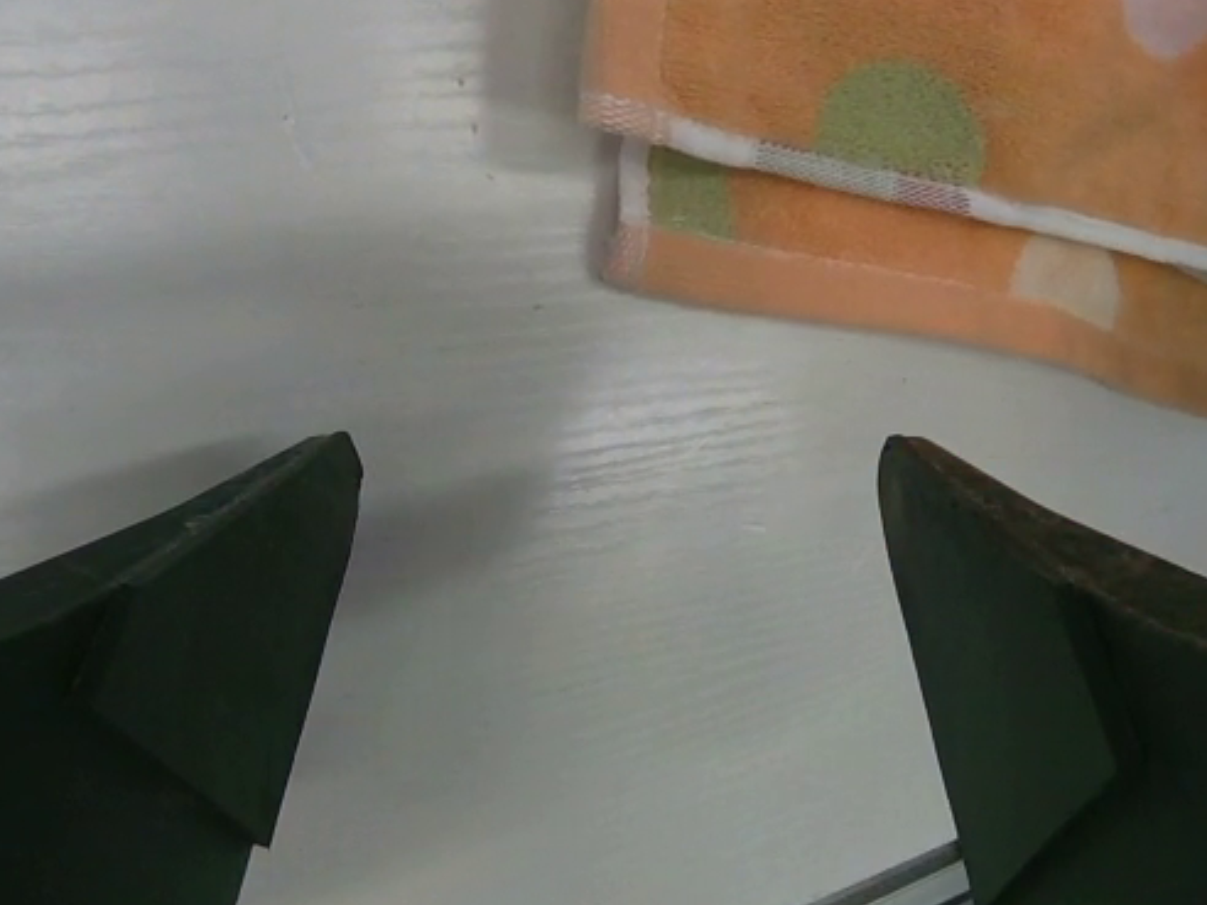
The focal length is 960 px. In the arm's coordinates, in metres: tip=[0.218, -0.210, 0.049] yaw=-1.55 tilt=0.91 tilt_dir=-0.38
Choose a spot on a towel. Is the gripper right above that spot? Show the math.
Towel: at (994, 45)
Where the gripper would land: (540, 427)
Error right in the picture ≈ 0.102 m
Error up in the picture ≈ 0.078 m
Picture right, in the arm's axes = (cos(yaw), sin(yaw)) = (cos(-1.55), sin(-1.55)) = (0.021, -1.000)
Picture up, in the arm's axes = (-sin(yaw), cos(yaw)) = (1.000, 0.021)
Move = error right × picture right + error up × picture up = 0.102 × (0.021, -1.000) + 0.078 × (1.000, 0.021) = (0.080, -0.100) m
Goal = tip + move = (0.218, -0.210) + (0.080, -0.100) = (0.298, -0.310) m
Length of the move = √(0.080² + (-0.100)²) = 0.128 m
Lined up (within 0.02 m)? 0.128 ≥ 0.02, so no
